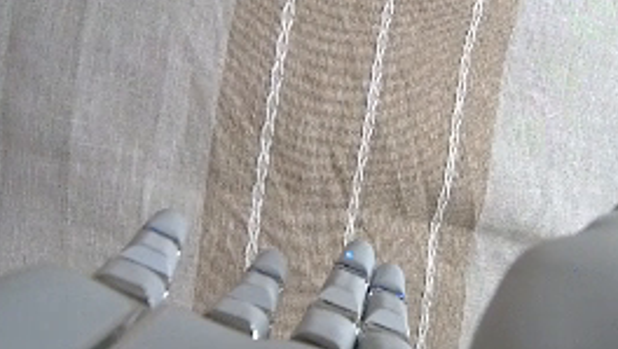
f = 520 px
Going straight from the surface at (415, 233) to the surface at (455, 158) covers 97 mm.
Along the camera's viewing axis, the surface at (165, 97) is 564 mm out.
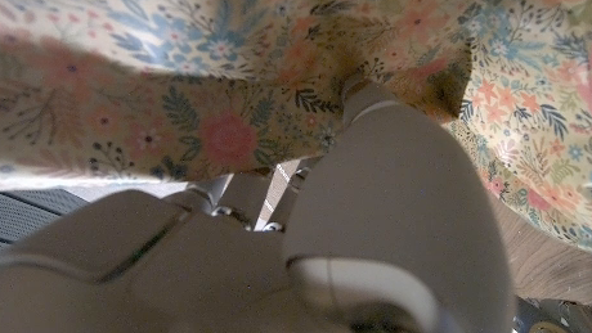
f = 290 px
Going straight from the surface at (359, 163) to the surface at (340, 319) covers 29 mm.
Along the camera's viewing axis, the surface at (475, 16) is 101 mm out.
